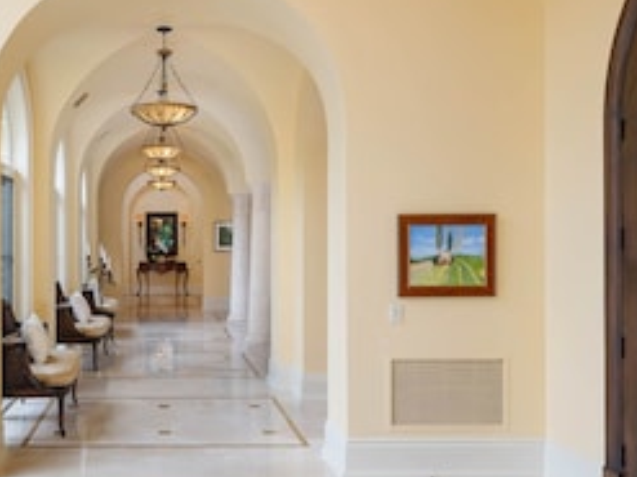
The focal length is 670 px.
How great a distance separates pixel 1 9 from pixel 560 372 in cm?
426

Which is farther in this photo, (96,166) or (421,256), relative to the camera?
(96,166)

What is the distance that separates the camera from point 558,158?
15.4 feet

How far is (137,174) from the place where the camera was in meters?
16.9

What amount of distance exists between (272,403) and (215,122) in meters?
6.00

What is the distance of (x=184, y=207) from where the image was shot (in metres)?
19.3

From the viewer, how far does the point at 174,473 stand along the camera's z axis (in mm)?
4428

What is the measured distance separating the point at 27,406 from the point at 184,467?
2371 millimetres

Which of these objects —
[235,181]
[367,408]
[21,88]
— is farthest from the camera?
[235,181]

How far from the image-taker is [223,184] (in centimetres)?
1729

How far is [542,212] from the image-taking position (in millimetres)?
4841

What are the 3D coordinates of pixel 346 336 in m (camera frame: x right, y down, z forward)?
(0.12, 0.64, 4.54)

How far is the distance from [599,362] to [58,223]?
24.7 feet

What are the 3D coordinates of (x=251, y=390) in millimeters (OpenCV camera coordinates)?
(-795, 1638, 7257)

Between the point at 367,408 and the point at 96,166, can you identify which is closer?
the point at 367,408

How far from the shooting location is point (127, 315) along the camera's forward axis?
14.2 m

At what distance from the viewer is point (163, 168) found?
1140cm

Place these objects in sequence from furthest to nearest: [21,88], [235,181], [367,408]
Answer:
[235,181] > [21,88] > [367,408]

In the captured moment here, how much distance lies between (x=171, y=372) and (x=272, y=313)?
1.44 metres

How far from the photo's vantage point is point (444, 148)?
184 inches

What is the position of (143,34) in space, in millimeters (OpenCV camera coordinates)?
(-1945, -2225, 6997)

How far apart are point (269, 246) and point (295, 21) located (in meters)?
4.91
